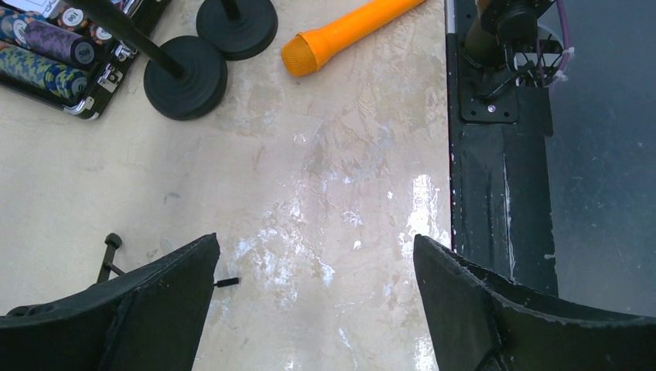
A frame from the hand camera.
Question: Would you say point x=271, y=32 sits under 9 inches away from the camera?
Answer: Nope

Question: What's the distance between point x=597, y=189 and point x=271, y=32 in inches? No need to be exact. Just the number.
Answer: 18

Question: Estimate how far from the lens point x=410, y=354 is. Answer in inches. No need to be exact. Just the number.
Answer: 14

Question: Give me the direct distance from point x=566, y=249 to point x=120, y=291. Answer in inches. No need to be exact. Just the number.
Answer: 17

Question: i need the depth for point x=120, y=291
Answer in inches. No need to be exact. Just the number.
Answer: 3

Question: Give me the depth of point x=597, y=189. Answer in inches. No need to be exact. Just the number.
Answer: 15

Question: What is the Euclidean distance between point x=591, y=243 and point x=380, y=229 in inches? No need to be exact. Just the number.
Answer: 9

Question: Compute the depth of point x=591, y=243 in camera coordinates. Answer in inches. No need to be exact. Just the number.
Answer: 15

